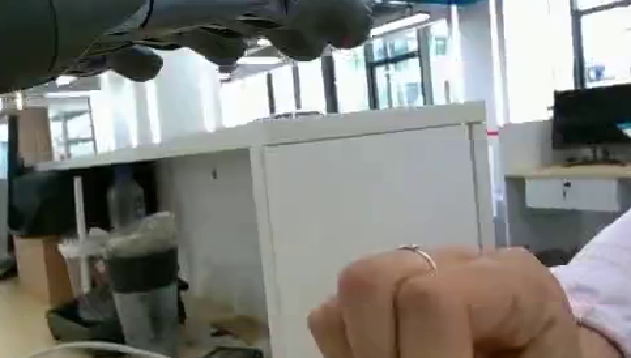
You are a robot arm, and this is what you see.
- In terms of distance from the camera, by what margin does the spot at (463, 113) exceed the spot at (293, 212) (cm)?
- 8.7 cm
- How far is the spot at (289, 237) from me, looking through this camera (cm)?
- 35.9 cm
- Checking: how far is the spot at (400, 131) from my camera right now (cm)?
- 41.1 cm
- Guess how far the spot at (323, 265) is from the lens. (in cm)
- 37.3 cm
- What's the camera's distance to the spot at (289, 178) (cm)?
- 35.8 cm
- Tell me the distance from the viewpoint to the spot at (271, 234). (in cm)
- 35.2 cm
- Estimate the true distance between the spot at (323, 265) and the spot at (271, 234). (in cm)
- 4.5 cm
